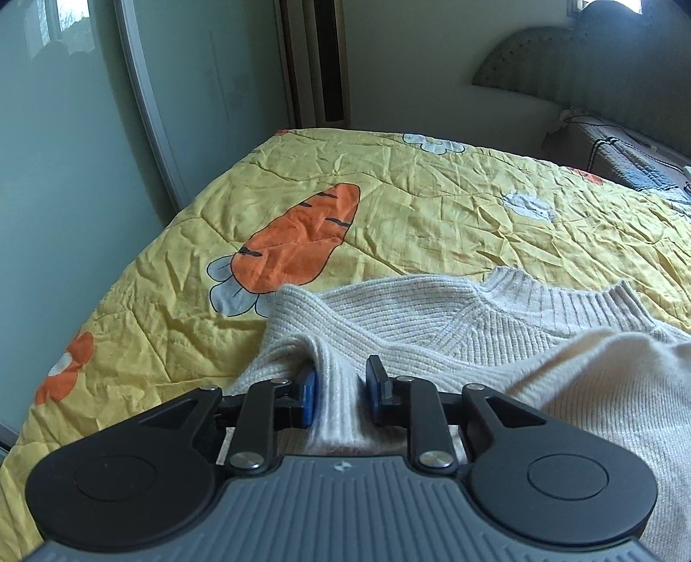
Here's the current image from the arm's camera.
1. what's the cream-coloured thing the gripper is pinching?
a knit sweater
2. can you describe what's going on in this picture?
a two-jawed gripper is holding part of a pale ribbed top laid on a yellow quilted cover, with glossy pale panels to the left.
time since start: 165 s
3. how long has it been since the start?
165 s
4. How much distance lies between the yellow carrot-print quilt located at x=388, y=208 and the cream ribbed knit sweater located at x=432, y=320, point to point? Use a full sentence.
A string stretched from the yellow carrot-print quilt located at x=388, y=208 to the cream ribbed knit sweater located at x=432, y=320 would measure 16.6 centimetres.
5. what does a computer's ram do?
holds data temporarily while programs run
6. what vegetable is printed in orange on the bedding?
it's printed with a big orange carrot that has dark streaks on it.
